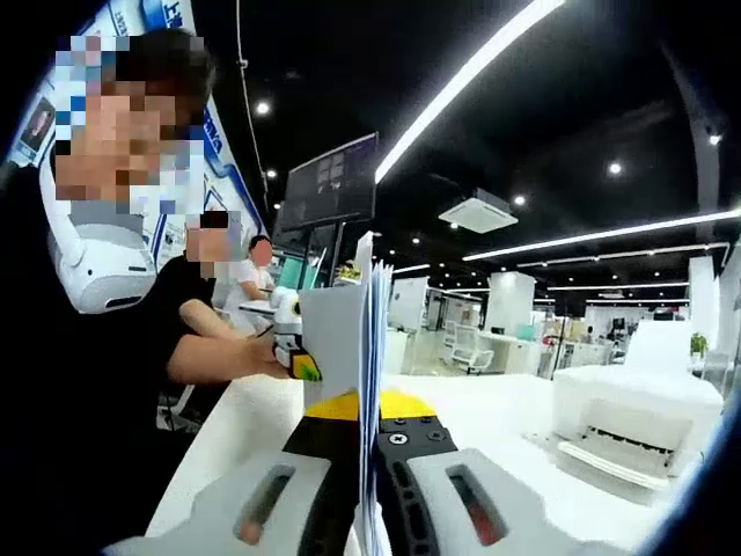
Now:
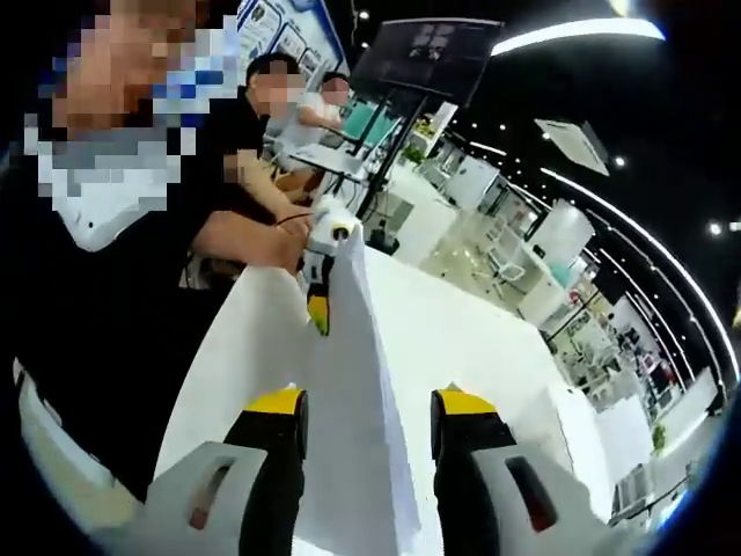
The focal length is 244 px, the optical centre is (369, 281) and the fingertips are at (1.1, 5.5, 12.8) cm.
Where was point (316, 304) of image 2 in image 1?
[301, 360]
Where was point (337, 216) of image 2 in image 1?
[292, 296]
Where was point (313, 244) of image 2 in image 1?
[280, 327]
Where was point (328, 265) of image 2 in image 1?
[299, 338]
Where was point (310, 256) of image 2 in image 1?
[282, 337]
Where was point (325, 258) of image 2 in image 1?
[295, 336]
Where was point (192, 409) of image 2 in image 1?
[177, 506]
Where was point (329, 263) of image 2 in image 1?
[299, 337]
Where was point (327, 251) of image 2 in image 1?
[294, 331]
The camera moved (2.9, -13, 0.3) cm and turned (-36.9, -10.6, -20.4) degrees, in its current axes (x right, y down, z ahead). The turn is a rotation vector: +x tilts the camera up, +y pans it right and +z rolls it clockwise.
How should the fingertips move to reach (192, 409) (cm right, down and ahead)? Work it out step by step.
In image 1: (177, 506)
Lens distortion: noticeable, but triangulation still works here
Corrected for the turn = (177, 506) rotated by (36.9, 10.6, 20.4) degrees = (248, 252)
Shift in y = 252 − 409 = -157 px
Pixels from centre = 252 − 281 = -29 px
Depth = (focal length × move down − pixels from centre × move ahead) / shift = (244 × (-13) − (-29) × 0.3) / (-157) = (-3172 − (-8.7)) / (-157) = -3163.3 / (-157) = 20.1 cm
Right of the camera ≈ -20.8 cm
Down from the camera ≈ 15.1 cm
From the fingertips = (right, down, depth) − fingertips = (-20.8, 15.1, 20.1) − (1.1, 5.5, 12.8) = (-21.9, 9.6, 7.3) cm
Would the fingertips close on that exact spot? no
